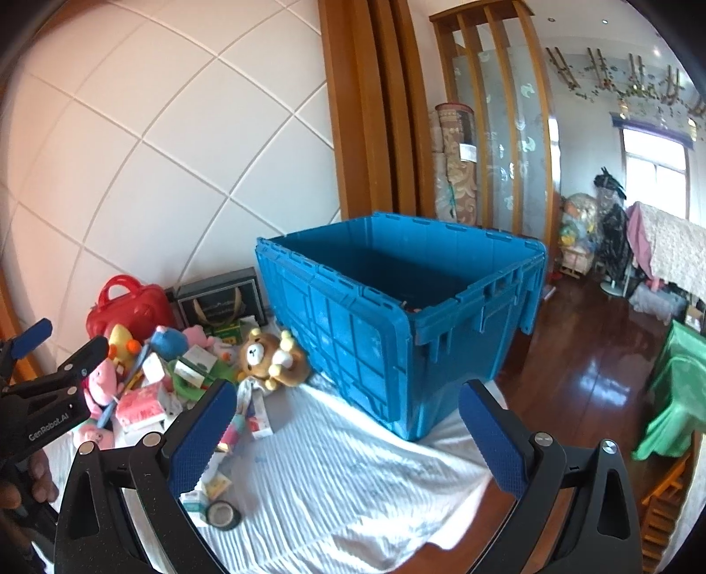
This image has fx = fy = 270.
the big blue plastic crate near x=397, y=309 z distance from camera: 0.265 m
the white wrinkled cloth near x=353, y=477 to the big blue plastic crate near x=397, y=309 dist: 0.312 m
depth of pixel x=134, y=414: 0.380 m
